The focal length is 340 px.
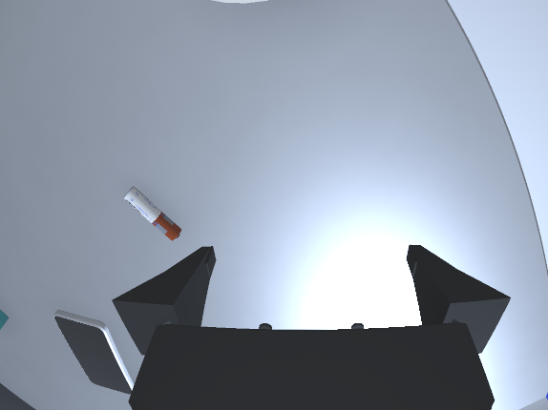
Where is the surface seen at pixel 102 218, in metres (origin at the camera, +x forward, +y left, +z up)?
(0.232, 0.127, -0.009)

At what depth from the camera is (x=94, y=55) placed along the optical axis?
0.173m

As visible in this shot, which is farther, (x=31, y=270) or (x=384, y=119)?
(x=31, y=270)

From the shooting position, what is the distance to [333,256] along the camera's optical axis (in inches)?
8.93

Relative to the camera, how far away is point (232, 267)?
0.790 feet

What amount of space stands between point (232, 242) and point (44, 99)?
16.5cm

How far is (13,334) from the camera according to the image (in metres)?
0.354

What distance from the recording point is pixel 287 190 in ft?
0.674

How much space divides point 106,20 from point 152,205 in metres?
0.120

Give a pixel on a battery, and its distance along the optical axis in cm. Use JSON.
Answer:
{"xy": [153, 214], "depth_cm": 21.3}

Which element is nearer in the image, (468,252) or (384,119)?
(384,119)

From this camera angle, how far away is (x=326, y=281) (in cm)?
23.9

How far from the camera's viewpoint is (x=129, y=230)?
0.769ft

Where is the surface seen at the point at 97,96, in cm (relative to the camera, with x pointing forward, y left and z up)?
(18.6, 10.9, 6.7)

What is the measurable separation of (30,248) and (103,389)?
0.246 meters

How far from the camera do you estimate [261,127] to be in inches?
7.38

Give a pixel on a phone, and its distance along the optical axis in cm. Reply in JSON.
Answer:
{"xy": [94, 351], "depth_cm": 31.6}

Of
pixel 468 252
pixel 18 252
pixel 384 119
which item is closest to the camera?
pixel 384 119

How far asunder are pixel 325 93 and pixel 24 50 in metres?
0.200
